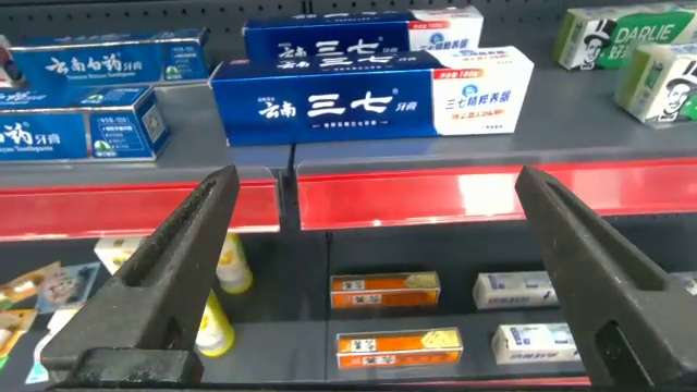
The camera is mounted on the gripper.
> The spot at pixel <567, 112> or the spot at pixel <327, 244>, farther from camera? Use a full sentence.
From the camera's viewpoint, the farther of the spot at pixel <567, 112> and the spot at pixel <327, 244> is the spot at pixel <327, 244>.
> Camera-to-spot at pixel <107, 99> range? Use a full sentence.
From where the picture was taken, the spot at pixel <107, 99> is about 9.9 inches away.
> depth from camera for the spot at pixel <491, 345>
Use a full sentence.
Relative to the camera, the spot at pixel <491, 345> sits at a depth of 24.0 inches.
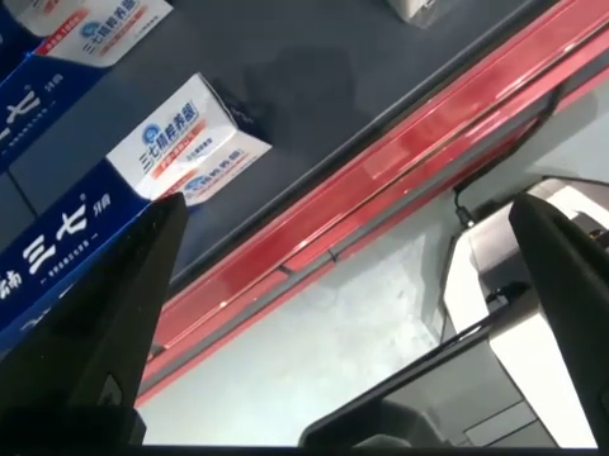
> The spot at pixel <182, 22> or the spot at pixel <425, 302>, farther from camera? Use a full sentence.
From the camera's viewpoint, the farther of the spot at pixel <182, 22> and the spot at pixel <425, 302> is the spot at pixel <425, 302>.
> Camera-to-spot at pixel <340, 215> range? Use a full sentence.
From where the picture was taken, the spot at pixel <340, 215> is about 11.4 inches away.
> depth from camera for the spot at pixel <225, 177>
Use a full sentence.
Relative to the camera, the spot at pixel <225, 177> sits at a depth of 10.4 inches.
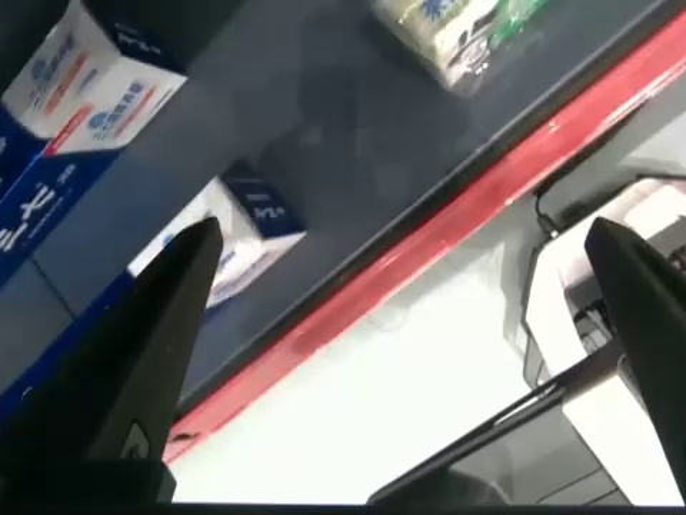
> The spot at pixel <646, 128> or the spot at pixel <273, 491>, farther from camera? Use a full sentence.
From the camera's viewpoint, the farther of the spot at pixel <646, 128> and the spot at pixel <273, 491> is the spot at pixel <273, 491>.
> Camera-to-spot at pixel <448, 406> range? Use a full sentence.
From where the picture was taken, the spot at pixel <448, 406> is about 47.7 inches away.
> depth from camera for the spot at pixel <505, 295>
Use a full sentence.
Relative to the camera, the spot at pixel <505, 295> sits at a depth of 43.9 inches.
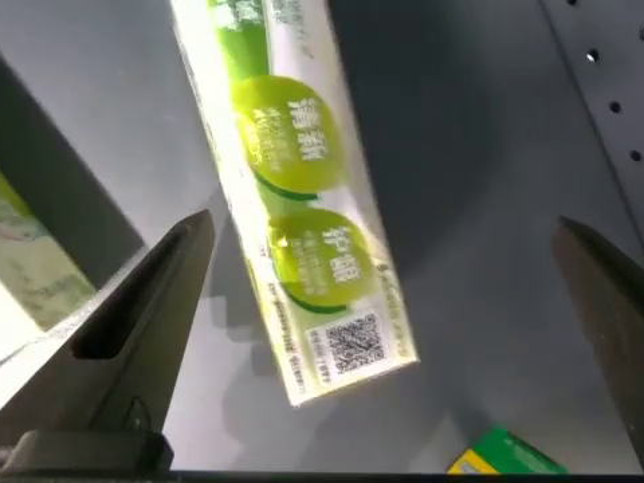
> The spot at pixel <289, 420> or the spot at pixel <149, 325>, farther from camera? Use a full sentence.
From the camera's viewpoint, the farther of the spot at pixel <289, 420> and the spot at pixel <149, 325> is the spot at pixel <289, 420>.
> Camera-to-spot at pixel <163, 273> range? Use a full sentence.
From where the picture was taken, the spot at pixel <163, 273> is about 3.9 inches away.
> depth from camera for the spot at pixel <153, 340>
Use a full sentence.
Relative to the camera, the spot at pixel <153, 340> sits at a depth of 3.5 inches.
